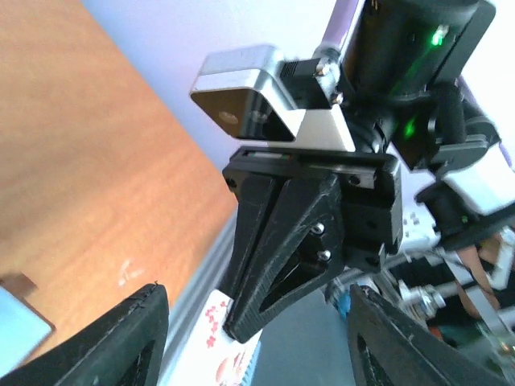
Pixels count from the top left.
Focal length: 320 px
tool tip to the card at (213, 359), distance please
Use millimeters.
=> 59 mm
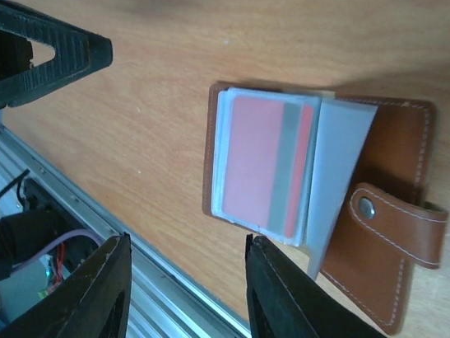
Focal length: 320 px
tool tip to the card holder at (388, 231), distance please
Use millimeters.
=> 90 mm
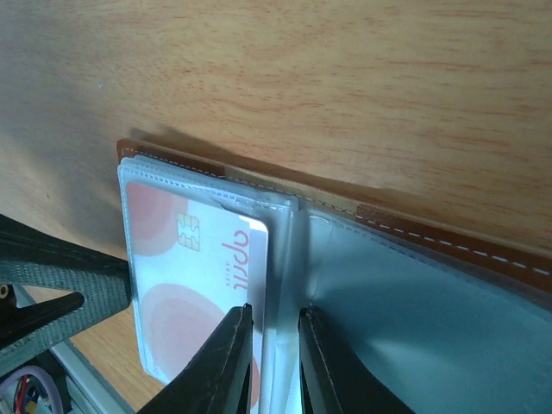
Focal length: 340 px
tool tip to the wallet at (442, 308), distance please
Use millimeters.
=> 45 mm
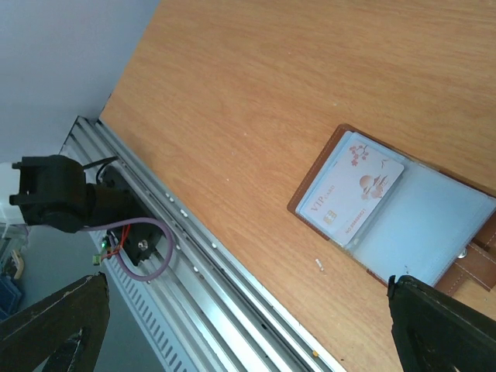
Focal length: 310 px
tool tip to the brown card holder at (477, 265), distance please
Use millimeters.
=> 202 mm
